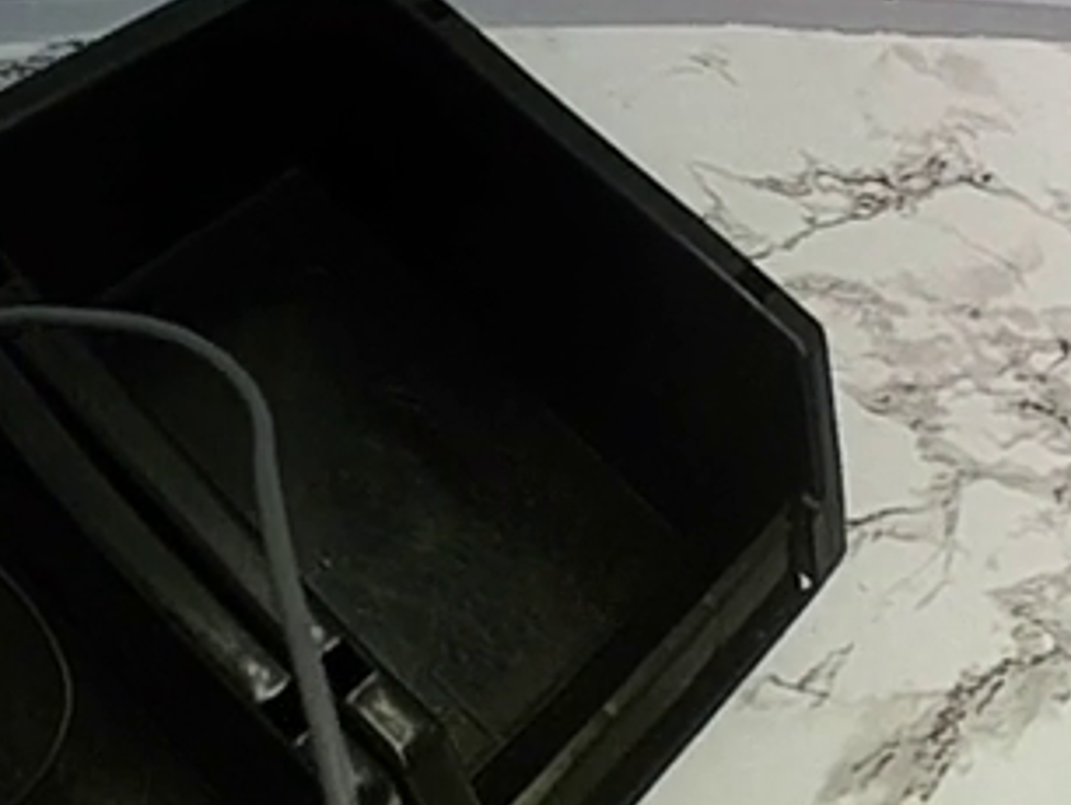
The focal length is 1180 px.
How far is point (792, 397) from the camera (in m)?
0.22
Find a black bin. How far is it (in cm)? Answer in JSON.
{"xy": [561, 432], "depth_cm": 28.4}
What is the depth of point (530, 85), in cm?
24.1
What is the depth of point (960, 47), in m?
0.40
